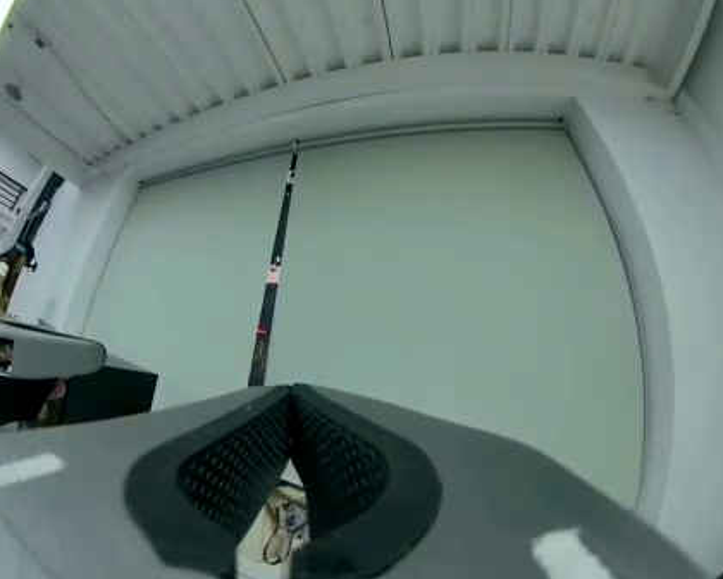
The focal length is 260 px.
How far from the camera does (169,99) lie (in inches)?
51.75

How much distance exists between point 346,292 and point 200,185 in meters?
1.453

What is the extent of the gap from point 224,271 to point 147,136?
5.658 ft

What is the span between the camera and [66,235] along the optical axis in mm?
1559

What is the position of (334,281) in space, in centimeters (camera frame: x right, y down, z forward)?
(-12.5, -3.6, 123.4)

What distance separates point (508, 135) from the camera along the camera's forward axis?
1.293m

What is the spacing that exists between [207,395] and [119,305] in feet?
3.628

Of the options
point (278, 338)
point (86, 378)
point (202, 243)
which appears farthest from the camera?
point (202, 243)

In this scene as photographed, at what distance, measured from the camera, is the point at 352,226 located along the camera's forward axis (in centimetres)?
130.1

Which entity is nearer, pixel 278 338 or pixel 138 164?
pixel 278 338

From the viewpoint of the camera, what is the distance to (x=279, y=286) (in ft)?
4.196

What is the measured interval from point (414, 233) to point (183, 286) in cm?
136.2

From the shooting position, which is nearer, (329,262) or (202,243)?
(329,262)

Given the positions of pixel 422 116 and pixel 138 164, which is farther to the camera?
pixel 138 164

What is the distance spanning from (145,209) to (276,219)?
143.8 cm

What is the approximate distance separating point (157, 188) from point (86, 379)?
1.990m

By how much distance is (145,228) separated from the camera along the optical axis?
5.222 ft

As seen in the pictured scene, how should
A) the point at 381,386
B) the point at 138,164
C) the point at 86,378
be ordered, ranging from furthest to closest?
the point at 138,164 > the point at 381,386 > the point at 86,378

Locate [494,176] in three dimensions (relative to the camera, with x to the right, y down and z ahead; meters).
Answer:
(0.699, -0.543, 1.233)

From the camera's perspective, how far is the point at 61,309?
1231mm

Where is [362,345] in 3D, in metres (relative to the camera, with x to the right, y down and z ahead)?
(0.007, 0.240, 1.128)

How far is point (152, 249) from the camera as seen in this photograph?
4.908 feet

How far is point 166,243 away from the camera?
148.4 cm
